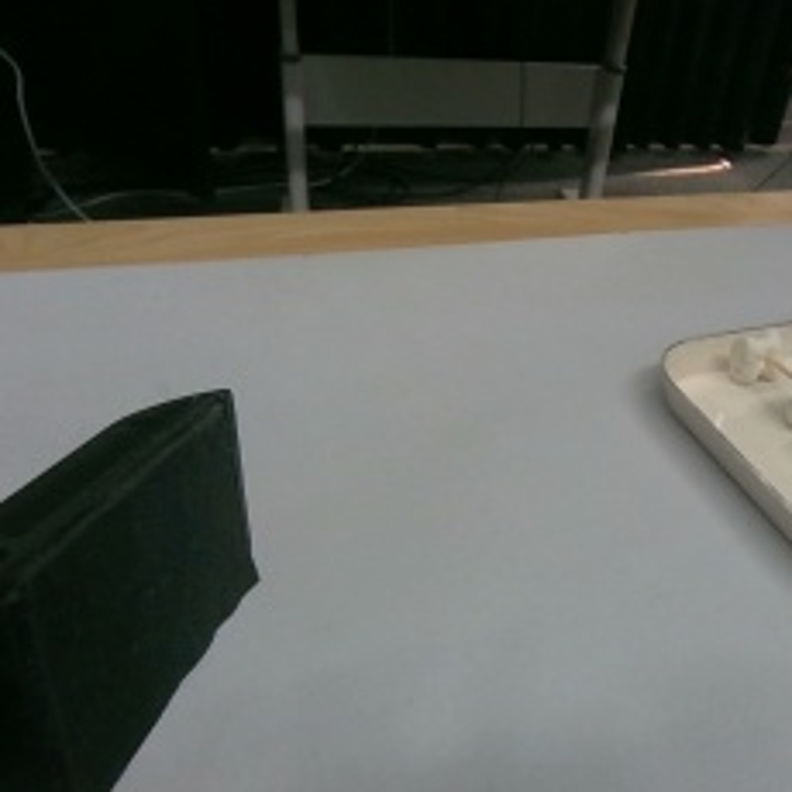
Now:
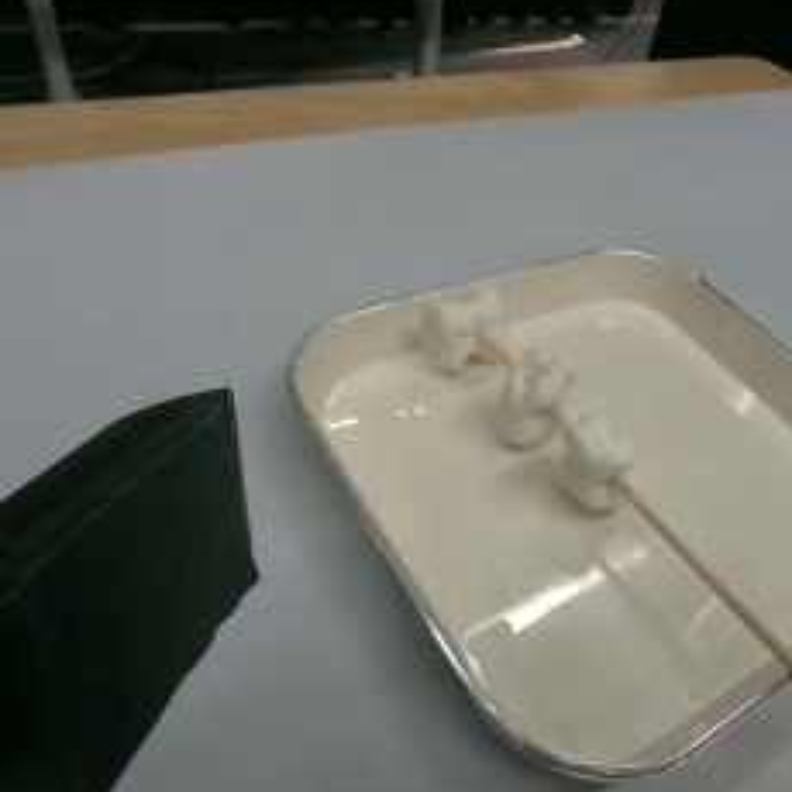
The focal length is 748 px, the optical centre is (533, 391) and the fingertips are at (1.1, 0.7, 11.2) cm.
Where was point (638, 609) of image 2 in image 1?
out of view
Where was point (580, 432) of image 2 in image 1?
out of view
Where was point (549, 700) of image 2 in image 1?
out of view
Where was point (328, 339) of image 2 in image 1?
[680, 353]
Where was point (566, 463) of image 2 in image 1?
out of view
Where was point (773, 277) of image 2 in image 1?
out of view
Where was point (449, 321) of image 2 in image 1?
[753, 348]
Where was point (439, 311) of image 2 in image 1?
[747, 342]
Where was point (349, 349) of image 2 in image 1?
[689, 362]
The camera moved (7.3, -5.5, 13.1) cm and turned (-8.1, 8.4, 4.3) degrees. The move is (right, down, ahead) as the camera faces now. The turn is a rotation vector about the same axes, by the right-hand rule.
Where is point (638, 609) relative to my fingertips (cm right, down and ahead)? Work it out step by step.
Match in image 1: out of view, so can't triangulate
Depth ≈ 18.5 cm
Right of the camera = (x − centre x) × depth ÷ focal length = (638 − 533) × 18.5 ÷ 748 = 2.6 cm
Down from the camera = (y − centre y) × depth ÷ focal length = (609 − 391) × 18.5 ÷ 748 = 5.4 cm
Offset = (right, down, depth) − fingertips = (2.6, 5.4, 18.5) − (1.1, 0.7, 11.2) = (1.5, 4.7, 7.3) cm
If I closed now, would that point be between the fingertips? no
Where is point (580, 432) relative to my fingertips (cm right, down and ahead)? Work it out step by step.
Match in image 1: out of view, so can't triangulate
Depth ≈ 18.8 cm
Right of the camera = (x − centre x) × depth ÷ focal length = (580 − 533) × 18.8 ÷ 748 = 1.2 cm
Down from the camera = (y − centre y) × depth ÷ focal length = (432 − 391) × 18.8 ÷ 748 = 1.0 cm
Offset = (right, down, depth) − fingertips = (1.2, 1.0, 18.8) − (1.1, 0.7, 11.2) = (0.1, 0.3, 7.6) cm
If I closed now, would that point be between the fingertips? no
